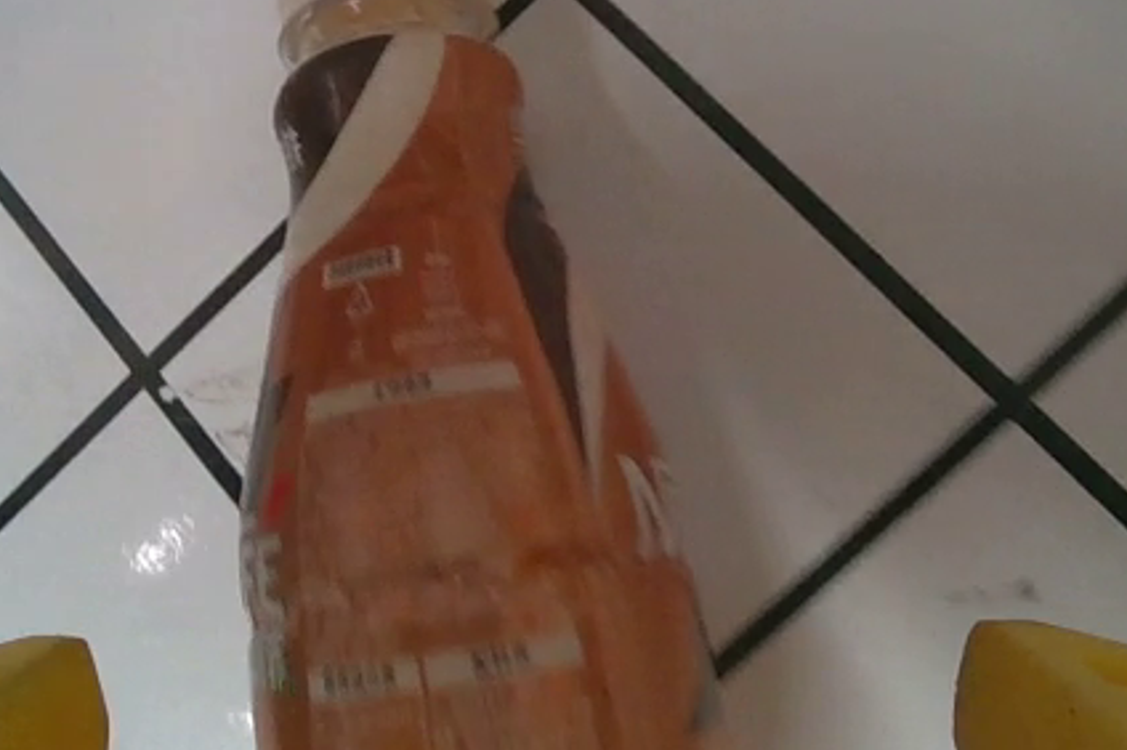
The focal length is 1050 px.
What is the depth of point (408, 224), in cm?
13.3
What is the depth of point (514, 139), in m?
0.149
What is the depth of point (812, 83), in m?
0.165
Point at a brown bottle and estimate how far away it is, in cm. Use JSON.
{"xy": [450, 554], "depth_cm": 11.2}
